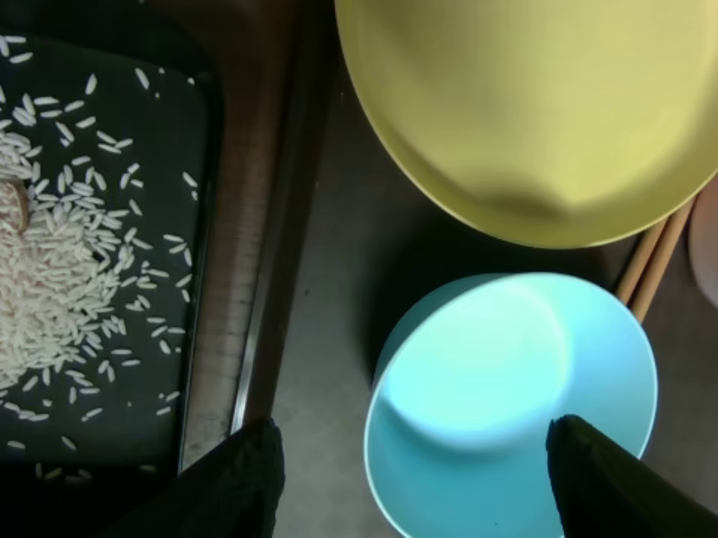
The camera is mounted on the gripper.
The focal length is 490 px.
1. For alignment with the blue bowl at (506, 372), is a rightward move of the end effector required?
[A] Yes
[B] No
[A] Yes
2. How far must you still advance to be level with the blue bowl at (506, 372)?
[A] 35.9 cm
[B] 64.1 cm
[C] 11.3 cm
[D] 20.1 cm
[C] 11.3 cm
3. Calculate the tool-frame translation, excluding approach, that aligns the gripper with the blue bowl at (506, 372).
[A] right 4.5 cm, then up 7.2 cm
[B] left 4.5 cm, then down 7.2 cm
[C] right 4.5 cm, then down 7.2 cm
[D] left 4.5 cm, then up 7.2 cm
[C] right 4.5 cm, then down 7.2 cm
